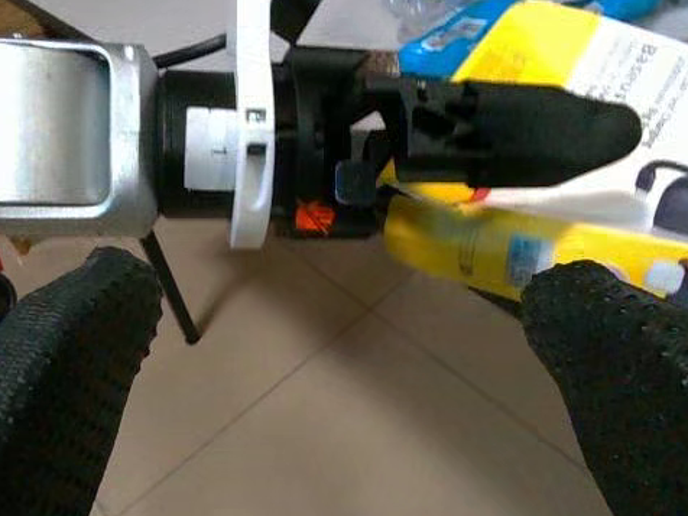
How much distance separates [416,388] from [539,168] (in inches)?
31.70

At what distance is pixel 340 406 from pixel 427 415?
0.133m

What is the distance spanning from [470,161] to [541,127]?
0.069 ft

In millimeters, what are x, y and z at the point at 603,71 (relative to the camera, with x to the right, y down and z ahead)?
(92, -67, 208)

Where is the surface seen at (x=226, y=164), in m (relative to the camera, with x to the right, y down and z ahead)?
(-0.033, -0.026, 0.158)

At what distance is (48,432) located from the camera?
62 millimetres

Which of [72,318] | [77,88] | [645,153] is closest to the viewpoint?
[72,318]

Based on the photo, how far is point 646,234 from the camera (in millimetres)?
171

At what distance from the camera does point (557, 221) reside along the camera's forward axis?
0.178 metres

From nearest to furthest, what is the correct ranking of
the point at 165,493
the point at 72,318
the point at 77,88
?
the point at 72,318
the point at 77,88
the point at 165,493

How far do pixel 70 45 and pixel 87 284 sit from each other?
97 millimetres

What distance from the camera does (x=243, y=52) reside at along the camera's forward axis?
0.499 feet

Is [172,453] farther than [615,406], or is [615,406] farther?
[172,453]

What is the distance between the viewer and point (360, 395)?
0.928 metres

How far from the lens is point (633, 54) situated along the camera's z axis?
0.682 ft

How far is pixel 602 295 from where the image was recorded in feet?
0.278

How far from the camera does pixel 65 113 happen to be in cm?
14.7

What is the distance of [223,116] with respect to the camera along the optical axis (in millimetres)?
158

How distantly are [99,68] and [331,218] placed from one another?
0.077 metres

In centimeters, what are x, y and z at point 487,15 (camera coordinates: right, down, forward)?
(7.7, -13.1, 30.9)

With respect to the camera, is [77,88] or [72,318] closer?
[72,318]

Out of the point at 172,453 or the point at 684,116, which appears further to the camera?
the point at 172,453

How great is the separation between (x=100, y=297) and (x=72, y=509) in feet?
0.089
